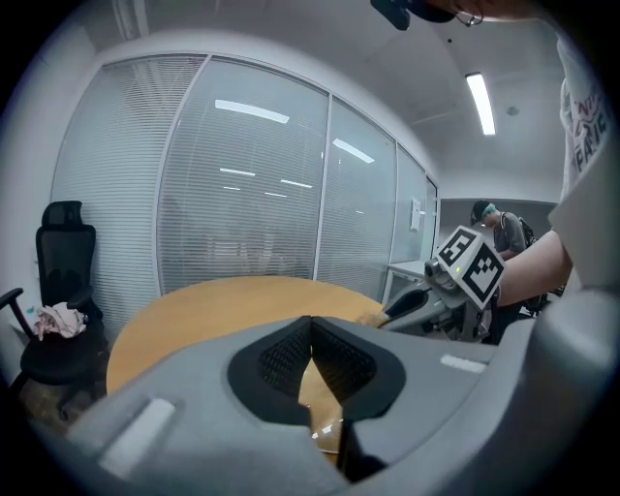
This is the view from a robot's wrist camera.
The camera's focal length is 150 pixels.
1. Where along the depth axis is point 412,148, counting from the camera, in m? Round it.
approx. 1.81 m
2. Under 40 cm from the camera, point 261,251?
no
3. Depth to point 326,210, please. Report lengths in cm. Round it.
approx. 116 cm
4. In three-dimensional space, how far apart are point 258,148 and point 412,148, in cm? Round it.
approx. 240 cm
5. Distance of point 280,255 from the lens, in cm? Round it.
approx. 103 cm
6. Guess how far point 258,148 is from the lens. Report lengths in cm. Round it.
approx. 85 cm
